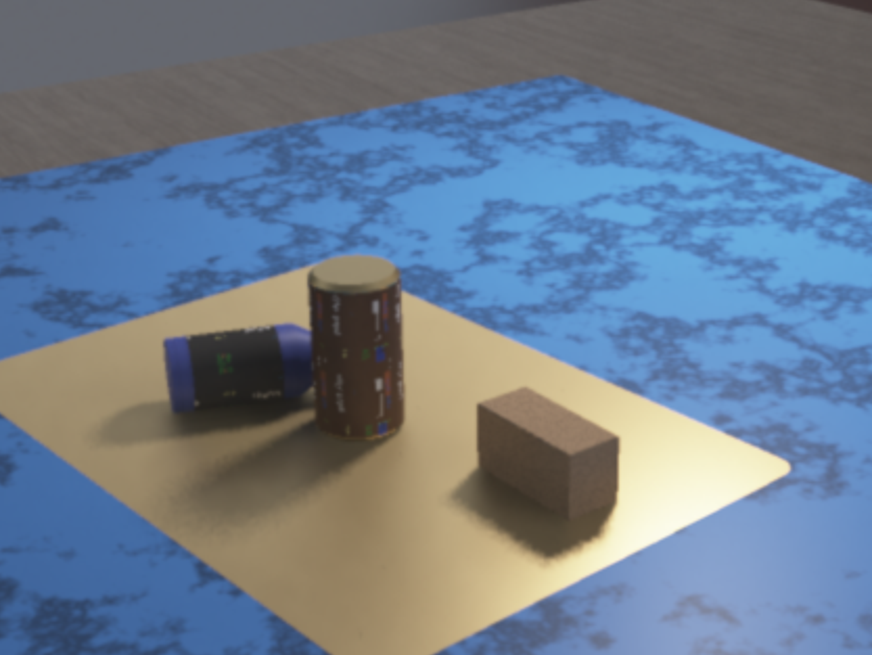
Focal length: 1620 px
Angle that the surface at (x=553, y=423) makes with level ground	0°
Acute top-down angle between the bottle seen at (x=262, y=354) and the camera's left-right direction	15°
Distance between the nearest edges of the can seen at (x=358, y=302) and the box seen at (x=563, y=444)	3.0 inches
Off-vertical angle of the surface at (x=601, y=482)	0°
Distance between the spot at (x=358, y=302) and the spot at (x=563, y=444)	7.0 inches
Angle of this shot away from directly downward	66°
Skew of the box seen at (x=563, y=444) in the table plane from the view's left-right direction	54°
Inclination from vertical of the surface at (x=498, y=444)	0°
